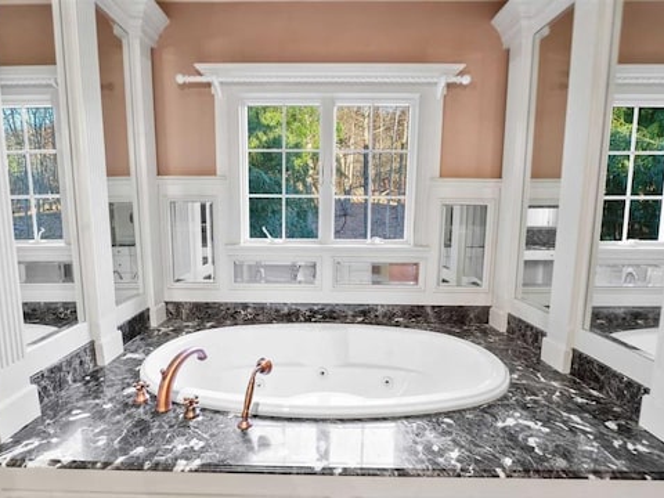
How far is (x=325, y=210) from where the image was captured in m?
2.42

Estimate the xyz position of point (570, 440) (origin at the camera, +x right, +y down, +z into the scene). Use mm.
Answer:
(816, 657, 1308)

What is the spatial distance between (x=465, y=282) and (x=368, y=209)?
0.78 m

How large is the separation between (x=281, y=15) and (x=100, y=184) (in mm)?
1425

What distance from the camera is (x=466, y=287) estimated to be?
2419 mm

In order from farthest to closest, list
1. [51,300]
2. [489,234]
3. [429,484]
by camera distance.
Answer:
[489,234] → [51,300] → [429,484]

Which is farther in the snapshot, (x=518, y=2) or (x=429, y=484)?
(x=518, y=2)

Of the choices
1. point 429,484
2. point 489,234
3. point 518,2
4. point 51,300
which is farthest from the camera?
point 489,234

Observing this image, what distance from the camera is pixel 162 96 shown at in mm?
2264

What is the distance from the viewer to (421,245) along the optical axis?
2415mm

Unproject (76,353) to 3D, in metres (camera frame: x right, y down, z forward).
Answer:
(-1.11, 0.45, 1.60)

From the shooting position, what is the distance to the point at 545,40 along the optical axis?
1965 millimetres

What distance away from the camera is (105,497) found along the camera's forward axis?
1.19 meters

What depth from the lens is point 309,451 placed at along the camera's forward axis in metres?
1.23

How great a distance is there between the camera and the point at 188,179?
232cm

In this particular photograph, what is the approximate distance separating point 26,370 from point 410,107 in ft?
7.61

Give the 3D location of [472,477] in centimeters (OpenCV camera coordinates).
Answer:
(44, 71, 118)

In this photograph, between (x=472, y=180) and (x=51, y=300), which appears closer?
(x=51, y=300)

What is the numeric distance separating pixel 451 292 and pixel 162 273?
6.09 feet

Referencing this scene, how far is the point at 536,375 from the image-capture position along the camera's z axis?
5.74 feet

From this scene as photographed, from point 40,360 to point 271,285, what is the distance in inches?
49.8

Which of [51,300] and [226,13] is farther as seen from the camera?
[226,13]

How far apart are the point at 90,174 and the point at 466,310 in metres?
2.21
